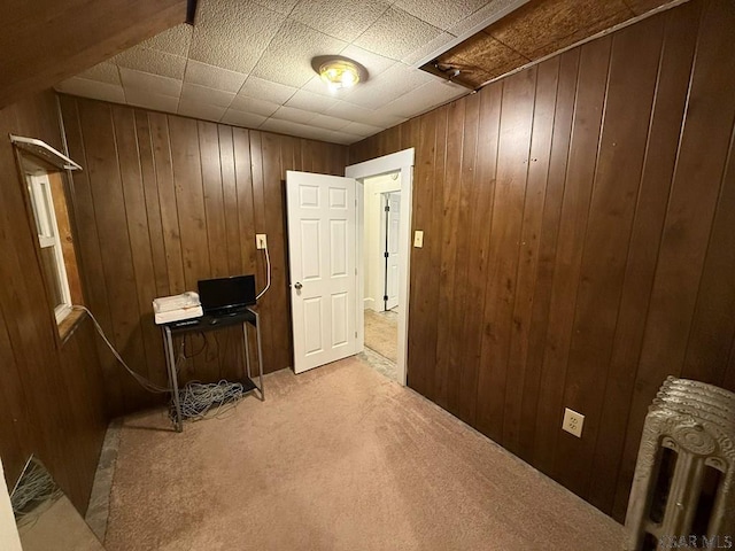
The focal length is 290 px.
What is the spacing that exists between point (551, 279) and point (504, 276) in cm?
26

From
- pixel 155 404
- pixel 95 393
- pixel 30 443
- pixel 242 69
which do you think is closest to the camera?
pixel 30 443

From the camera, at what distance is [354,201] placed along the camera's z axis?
294 cm

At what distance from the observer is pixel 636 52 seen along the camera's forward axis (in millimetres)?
1222

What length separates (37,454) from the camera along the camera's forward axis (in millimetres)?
1059

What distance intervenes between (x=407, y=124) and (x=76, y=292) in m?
2.62

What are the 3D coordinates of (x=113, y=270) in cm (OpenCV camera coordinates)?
(-182, -4, 208)

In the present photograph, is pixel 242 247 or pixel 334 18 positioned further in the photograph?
pixel 242 247

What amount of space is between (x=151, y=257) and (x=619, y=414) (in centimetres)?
306

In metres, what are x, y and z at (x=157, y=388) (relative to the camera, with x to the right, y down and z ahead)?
(-1.67, 0.90, 2.31)

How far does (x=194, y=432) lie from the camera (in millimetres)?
2059

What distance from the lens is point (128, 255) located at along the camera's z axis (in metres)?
2.11

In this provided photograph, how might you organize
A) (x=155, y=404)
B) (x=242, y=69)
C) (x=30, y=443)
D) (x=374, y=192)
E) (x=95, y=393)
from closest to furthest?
(x=30, y=443)
(x=242, y=69)
(x=95, y=393)
(x=155, y=404)
(x=374, y=192)

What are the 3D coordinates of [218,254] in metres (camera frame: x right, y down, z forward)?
(-1.26, -0.18, 2.46)

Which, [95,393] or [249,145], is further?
[249,145]

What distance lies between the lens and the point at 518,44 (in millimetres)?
1388

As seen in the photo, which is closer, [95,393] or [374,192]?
[95,393]

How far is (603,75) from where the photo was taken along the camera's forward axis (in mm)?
1319

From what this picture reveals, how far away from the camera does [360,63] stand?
150cm

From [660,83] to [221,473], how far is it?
2.88 metres

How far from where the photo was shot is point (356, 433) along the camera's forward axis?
2033 mm

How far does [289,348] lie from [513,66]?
9.24 ft

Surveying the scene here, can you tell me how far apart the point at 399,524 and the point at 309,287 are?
1898mm
